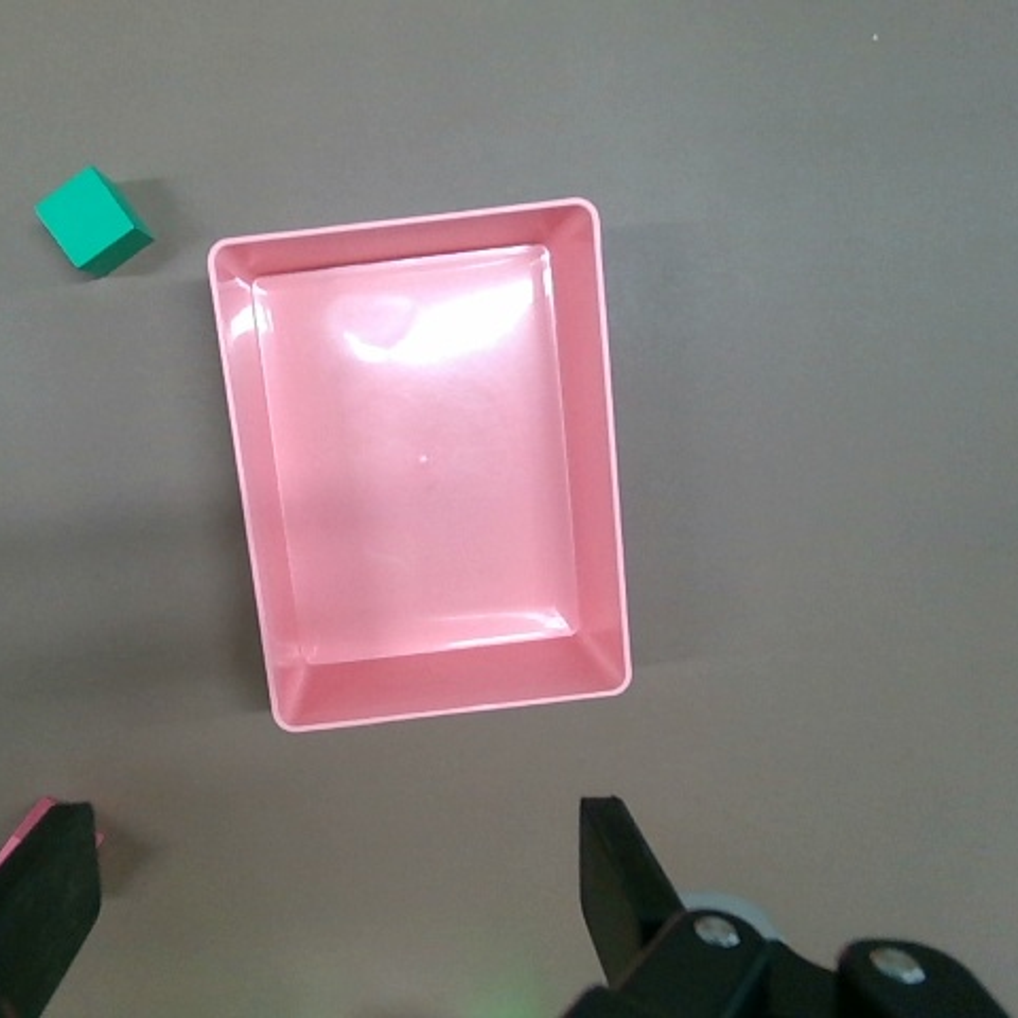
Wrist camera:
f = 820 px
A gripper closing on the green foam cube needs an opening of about 54 millimetres.
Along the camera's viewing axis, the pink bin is 606 millimetres out.
